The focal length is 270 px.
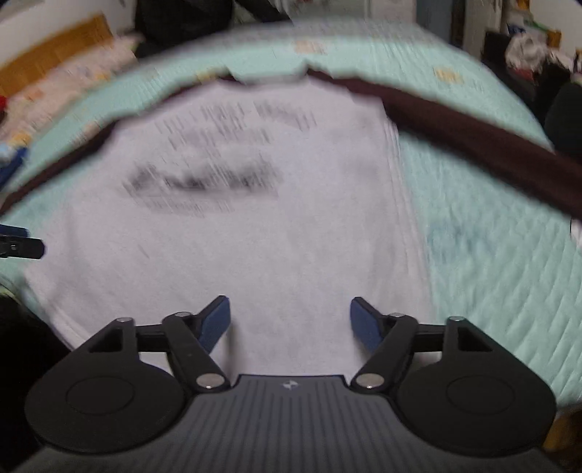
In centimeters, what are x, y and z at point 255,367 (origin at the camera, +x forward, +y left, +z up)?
(14.5, 2.2, -7.7)

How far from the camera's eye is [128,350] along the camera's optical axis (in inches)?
2.38

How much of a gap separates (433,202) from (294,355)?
16.7 cm

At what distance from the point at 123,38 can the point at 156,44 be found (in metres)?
0.44

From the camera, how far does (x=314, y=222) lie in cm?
20.8

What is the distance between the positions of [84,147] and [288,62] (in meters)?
0.47

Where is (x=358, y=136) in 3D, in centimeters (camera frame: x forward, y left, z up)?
(26.5, -6.9, 10.2)

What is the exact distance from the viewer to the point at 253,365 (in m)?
0.15

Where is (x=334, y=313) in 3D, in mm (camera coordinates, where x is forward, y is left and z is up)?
(160, -26, -48)

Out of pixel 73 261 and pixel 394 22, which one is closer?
pixel 73 261

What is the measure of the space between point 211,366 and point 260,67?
62.8 centimetres

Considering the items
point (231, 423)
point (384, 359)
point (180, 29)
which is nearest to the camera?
point (231, 423)

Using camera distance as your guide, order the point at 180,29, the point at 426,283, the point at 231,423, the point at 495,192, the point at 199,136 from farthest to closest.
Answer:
the point at 180,29 → the point at 199,136 → the point at 495,192 → the point at 426,283 → the point at 231,423

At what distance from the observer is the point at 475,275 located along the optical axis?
0.16 meters

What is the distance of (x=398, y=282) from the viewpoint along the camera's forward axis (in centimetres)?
15.9

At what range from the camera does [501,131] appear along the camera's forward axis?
24.9 centimetres

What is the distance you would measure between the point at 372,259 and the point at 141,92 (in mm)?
735

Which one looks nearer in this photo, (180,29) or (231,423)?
(231,423)

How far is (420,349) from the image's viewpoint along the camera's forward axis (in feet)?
0.28

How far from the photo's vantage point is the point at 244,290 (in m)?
0.18

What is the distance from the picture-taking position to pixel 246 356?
0.492ft

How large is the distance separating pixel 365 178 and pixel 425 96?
0.725 feet

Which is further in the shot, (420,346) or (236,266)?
(236,266)
